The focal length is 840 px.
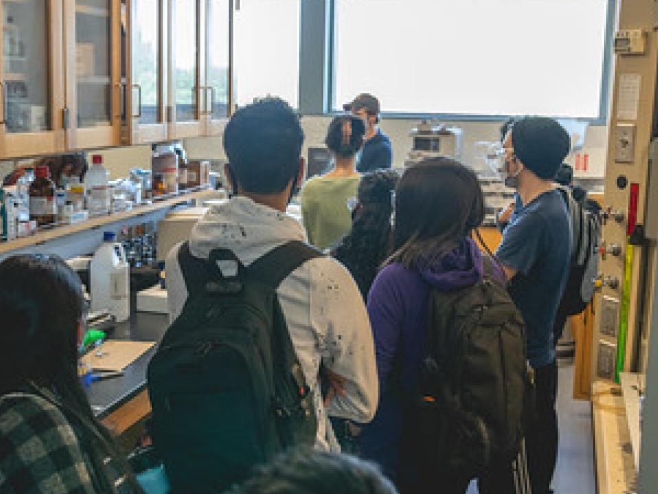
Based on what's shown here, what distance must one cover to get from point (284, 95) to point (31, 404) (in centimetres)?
553

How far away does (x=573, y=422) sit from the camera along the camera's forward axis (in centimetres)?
436

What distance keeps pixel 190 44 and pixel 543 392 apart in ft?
6.42

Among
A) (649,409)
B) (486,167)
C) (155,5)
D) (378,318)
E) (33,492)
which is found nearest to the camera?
(33,492)

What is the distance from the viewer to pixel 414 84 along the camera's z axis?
639 cm

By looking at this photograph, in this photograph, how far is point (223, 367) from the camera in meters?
1.46

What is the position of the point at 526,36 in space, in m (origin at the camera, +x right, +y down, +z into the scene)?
(1.42, -1.52, 6.08)

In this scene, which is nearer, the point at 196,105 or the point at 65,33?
the point at 65,33

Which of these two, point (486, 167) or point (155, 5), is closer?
point (155, 5)

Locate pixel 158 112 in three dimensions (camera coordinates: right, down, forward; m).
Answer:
(-0.64, -0.50, 3.12)

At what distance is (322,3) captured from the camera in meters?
6.32

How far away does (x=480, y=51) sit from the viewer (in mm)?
6192

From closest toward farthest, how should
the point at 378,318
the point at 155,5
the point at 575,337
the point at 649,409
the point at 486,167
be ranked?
the point at 649,409, the point at 378,318, the point at 155,5, the point at 575,337, the point at 486,167

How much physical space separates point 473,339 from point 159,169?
6.46 feet

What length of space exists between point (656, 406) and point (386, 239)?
1.12m

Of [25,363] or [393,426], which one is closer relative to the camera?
[25,363]

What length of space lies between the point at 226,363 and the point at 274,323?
0.13 meters

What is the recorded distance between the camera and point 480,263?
211cm

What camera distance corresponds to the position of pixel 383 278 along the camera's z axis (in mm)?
2095

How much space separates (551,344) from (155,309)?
142 cm

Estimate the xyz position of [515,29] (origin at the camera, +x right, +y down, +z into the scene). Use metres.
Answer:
(1.35, -1.57, 6.08)

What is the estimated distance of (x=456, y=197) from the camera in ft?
6.95

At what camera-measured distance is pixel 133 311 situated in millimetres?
3047
